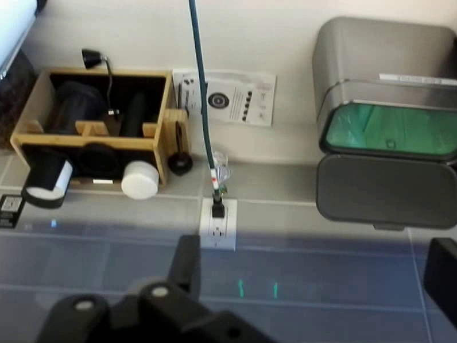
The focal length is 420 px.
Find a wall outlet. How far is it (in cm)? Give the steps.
Pixel: (219, 229)
Opposite edges: (199, 223), (236, 224)
Span in pixels = sqrt((236 - 199)^2 + (224 - 223)^2) = 37 px
Real span: about 6.8 cm
Distance from the camera = focal length * real span / span in pixels = 420 * 6.8 / 37 = 77.2 cm
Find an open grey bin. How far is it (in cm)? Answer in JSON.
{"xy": [390, 64], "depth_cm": 64.8}
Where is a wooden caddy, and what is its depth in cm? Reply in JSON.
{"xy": [91, 137], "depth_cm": 71.5}
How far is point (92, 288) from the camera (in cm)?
70.7
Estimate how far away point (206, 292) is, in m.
0.711
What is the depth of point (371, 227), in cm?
79.6
